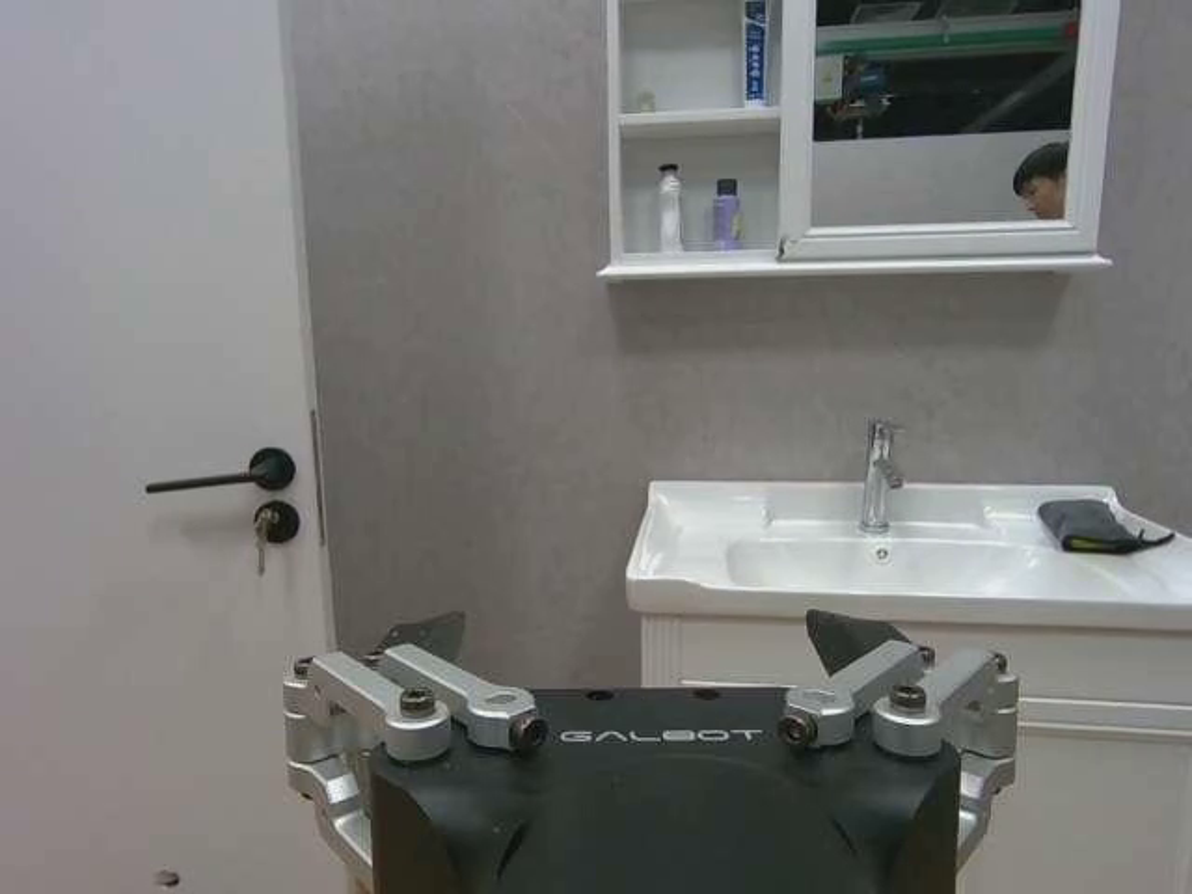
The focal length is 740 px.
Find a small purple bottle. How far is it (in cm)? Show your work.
Position in the image: (727, 205)
Opposite edges: (728, 179), (728, 250)
Span in the image = 250 - 179 = 71 px
Physical span ≈ 11.9 cm
Distance = focal length * physical span / span in the image = 740 * 11.9 / 71 = 124.0 cm
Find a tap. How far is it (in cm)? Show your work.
Position in the image: (883, 475)
Opposite edges: (879, 534), (889, 421)
Span in the image = sqrt((889 - 879)^2 + (534 - 421)^2) = 113 px
Physical span ≈ 19.8 cm
Distance = focal length * physical span / span in the image = 740 * 19.8 / 113 = 129.7 cm
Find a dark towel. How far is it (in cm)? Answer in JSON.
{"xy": [1083, 526], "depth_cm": 112.9}
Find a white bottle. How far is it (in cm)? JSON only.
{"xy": [673, 187], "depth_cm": 122.3}
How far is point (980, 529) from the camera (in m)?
1.26
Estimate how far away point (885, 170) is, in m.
1.16
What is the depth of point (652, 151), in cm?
128.1
